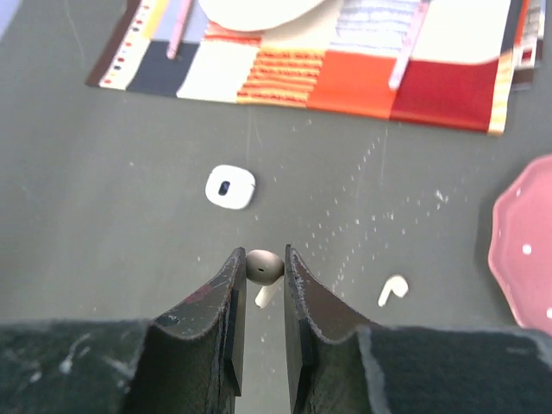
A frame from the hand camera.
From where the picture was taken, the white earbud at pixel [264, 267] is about 149 mm away.
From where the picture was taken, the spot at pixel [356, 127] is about 367 mm away.
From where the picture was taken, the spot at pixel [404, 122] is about 352 mm away.
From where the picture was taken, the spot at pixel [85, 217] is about 437 mm away.
